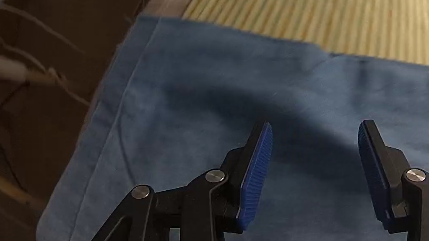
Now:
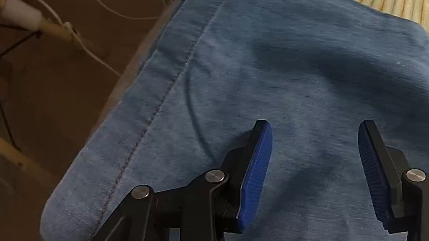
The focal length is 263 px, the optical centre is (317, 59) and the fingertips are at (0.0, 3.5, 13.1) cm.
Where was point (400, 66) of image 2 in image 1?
[276, 97]
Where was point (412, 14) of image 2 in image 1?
[316, 33]
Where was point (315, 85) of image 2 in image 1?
[208, 120]
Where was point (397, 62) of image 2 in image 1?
[274, 93]
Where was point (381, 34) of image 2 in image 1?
[270, 64]
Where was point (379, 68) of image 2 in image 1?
[257, 100]
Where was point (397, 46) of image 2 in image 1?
[281, 74]
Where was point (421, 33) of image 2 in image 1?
[313, 54]
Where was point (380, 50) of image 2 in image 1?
[262, 81]
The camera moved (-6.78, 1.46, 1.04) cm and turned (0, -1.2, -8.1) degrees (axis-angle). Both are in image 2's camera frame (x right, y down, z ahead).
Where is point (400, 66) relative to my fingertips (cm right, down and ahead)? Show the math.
Same point in image 1: (276, 97)
Lens distortion: small
Corrected for the turn = (276, 97) rotated by (0, 1.2, 8.1) degrees = (277, 91)
Parallax in x = 277 - 400 = -123 px
Pixels from centre = 277 - 317 = -40 px
Depth = (focal length * move right - pixels from centre * move ahead) / parallax = (263 * (-6.78) - (-40) * 1.04) / (-123) = (-1783.14 - (-41.6)) / (-123) = -1741.54 / (-123) = 14.2 cm
Right of the camera ~ 4.6 cm
Down from the camera ~ 0.4 cm
From the fingertips = (right, down, depth) - fingertips = (4.6, 0.4, 14.2) - (0.0, 3.5, 13.1) = (4.6, -3.1, 1.1) cm
Between the fingers? no
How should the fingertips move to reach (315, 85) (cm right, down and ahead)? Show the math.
Same point in image 1: (208, 120)
Lens distortion: too large to triangulate
Depth by eye ~ 14.0 cm
Right of the camera = (x - centre x) * depth / focal length = (315 - 317) * 14.0 / 263 = -0.1 cm
Down from the camera = (y - centre y) * depth / focal length = (85 - 59) * 14.0 / 263 = 1.4 cm
From the fingertips = (right, down, depth) - fingertips = (-0.1, 1.4, 14.0) - (0.0, 3.5, 13.1) = (-0.1, -2.1, 0.9) cm
Between the fingers? maybe
